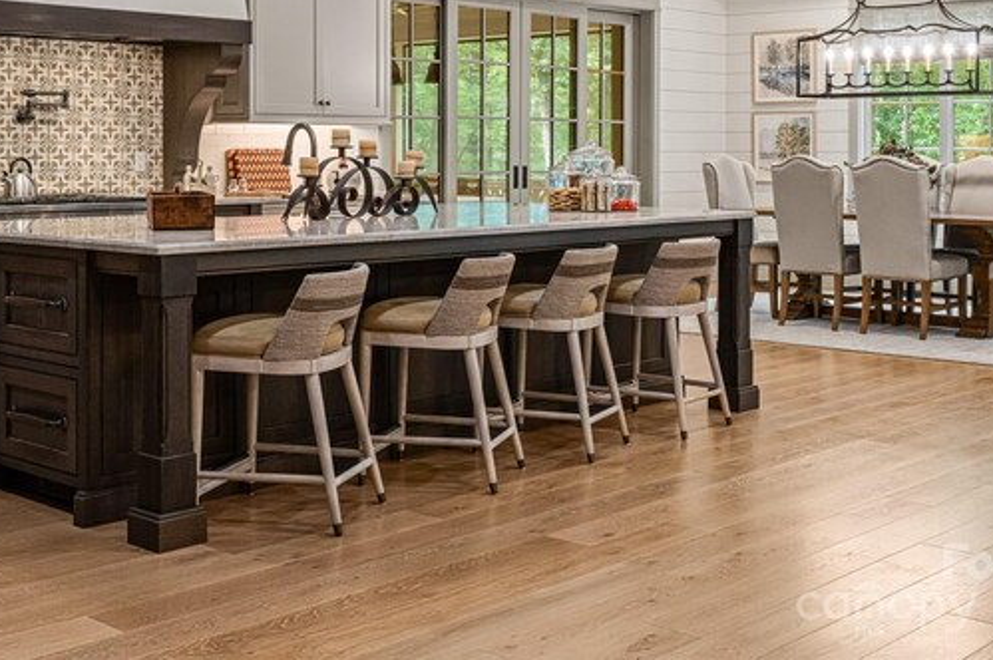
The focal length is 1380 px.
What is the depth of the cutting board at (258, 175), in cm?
791.0
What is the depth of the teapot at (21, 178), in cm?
689.5
